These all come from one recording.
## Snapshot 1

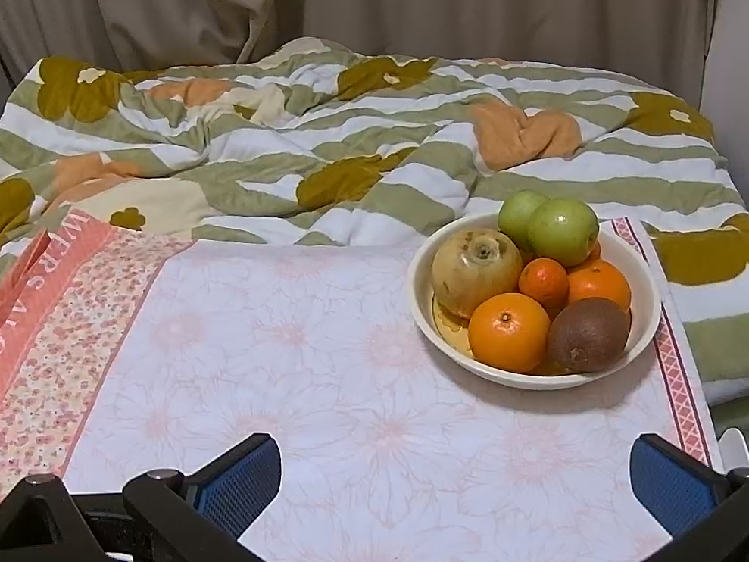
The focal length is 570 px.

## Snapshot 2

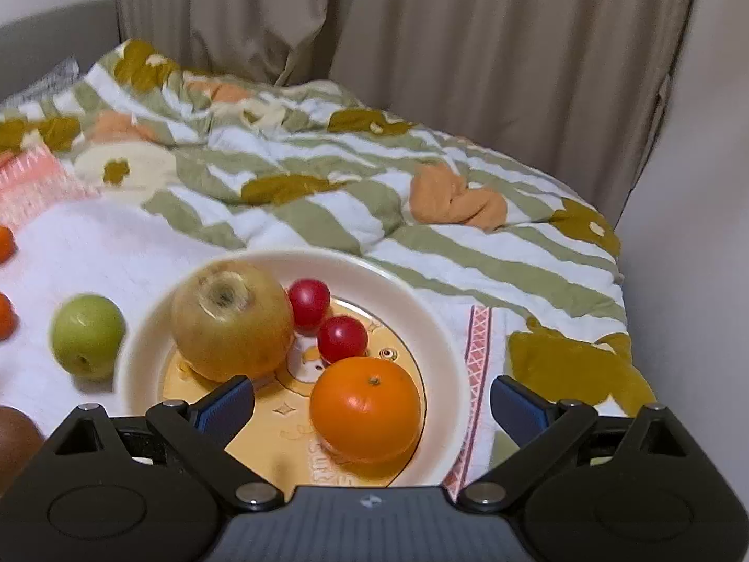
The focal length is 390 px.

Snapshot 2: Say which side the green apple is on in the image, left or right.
Left.
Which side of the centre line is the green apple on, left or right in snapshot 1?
Right.
